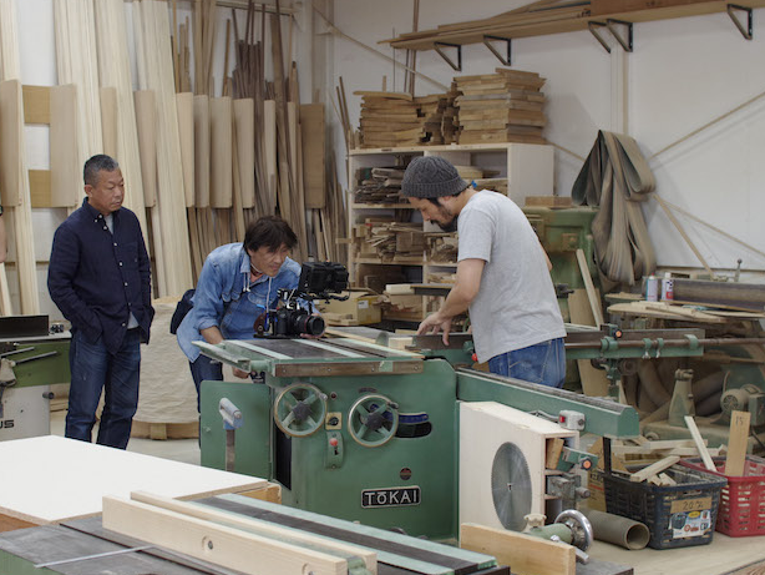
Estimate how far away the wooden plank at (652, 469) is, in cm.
539.3
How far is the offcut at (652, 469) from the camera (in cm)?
539.3
